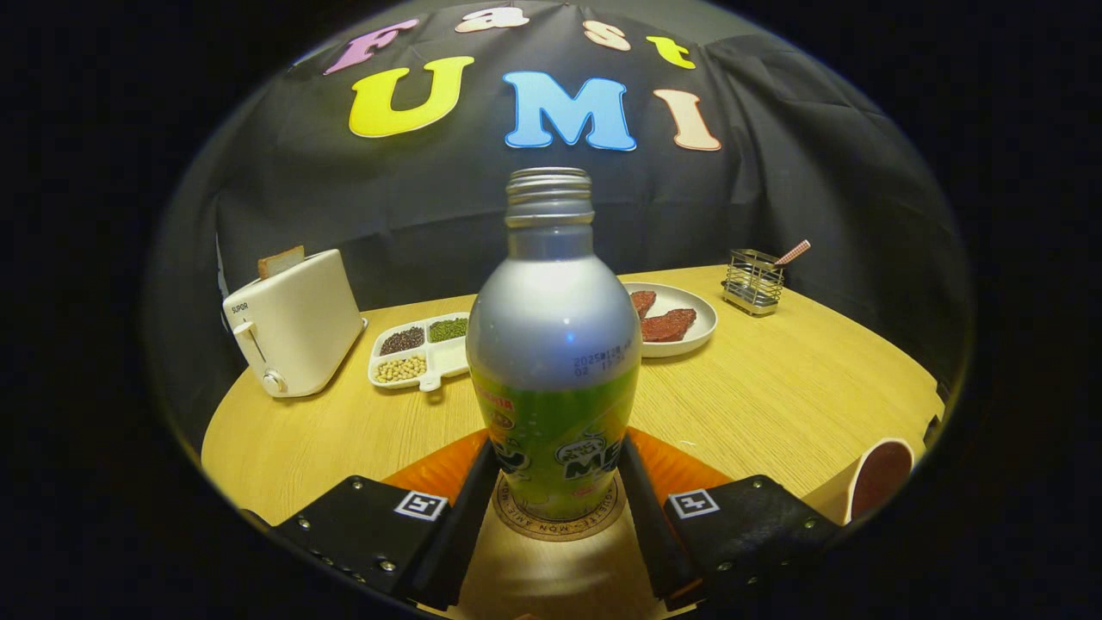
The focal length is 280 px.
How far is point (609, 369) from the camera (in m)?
0.08
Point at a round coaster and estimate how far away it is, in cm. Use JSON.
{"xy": [514, 517], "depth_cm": 13.0}
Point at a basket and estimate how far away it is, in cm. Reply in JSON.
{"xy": [755, 276], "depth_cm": 40.1}
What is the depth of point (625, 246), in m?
0.68
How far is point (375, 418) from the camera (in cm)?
22.6
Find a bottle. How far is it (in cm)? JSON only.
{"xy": [553, 328], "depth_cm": 7.8}
